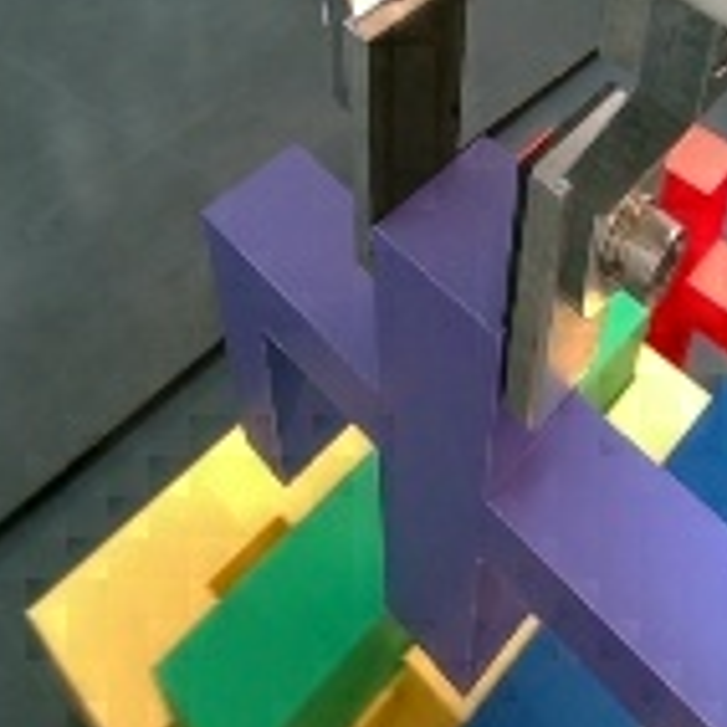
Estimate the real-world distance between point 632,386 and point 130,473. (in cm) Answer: Around 22.2 cm, point to point.
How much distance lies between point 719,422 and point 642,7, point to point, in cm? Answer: Just about 19.9 cm.
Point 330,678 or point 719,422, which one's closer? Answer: Point 330,678 sits closer.
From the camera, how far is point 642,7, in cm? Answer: Roughly 9.9 cm.
